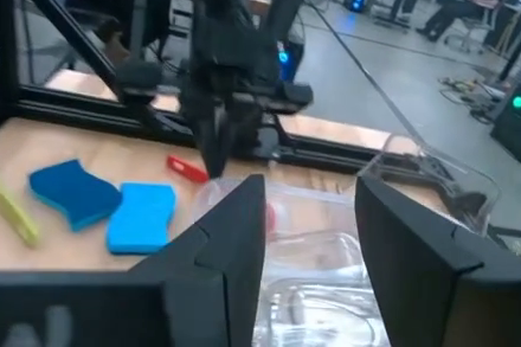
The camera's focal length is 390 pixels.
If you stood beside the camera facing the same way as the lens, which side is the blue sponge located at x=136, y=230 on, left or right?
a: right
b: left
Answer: b
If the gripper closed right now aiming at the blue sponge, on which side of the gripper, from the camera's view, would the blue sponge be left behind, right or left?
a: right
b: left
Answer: b
